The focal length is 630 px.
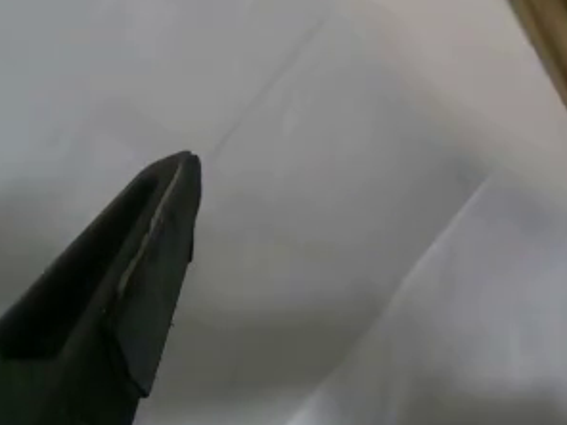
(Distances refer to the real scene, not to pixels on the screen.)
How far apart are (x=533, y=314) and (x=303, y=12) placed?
1.478ft

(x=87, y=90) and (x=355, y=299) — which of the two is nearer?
(x=87, y=90)

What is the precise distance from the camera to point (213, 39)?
540 mm

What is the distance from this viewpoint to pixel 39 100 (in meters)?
0.52

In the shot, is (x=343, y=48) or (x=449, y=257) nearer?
(x=343, y=48)

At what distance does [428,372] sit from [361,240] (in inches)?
8.37

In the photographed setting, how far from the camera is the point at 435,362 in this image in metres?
0.81

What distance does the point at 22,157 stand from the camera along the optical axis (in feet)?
1.77

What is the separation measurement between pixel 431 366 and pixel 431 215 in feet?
0.67

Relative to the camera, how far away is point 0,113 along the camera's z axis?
0.51 meters

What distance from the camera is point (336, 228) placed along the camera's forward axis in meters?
0.71

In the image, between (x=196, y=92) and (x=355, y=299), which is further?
(x=355, y=299)

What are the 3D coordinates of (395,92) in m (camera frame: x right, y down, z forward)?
(0.118, -0.125, 0.640)

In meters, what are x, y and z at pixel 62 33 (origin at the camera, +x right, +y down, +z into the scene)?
(-0.161, -0.134, 0.496)

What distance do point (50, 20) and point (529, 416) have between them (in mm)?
620

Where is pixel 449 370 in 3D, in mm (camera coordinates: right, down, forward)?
(214, 204, 787)

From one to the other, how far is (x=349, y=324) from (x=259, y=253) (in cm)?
19.8

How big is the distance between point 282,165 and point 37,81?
23.1cm

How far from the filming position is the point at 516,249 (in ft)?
2.54

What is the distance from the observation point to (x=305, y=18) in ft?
1.84

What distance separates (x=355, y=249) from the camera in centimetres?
74.4
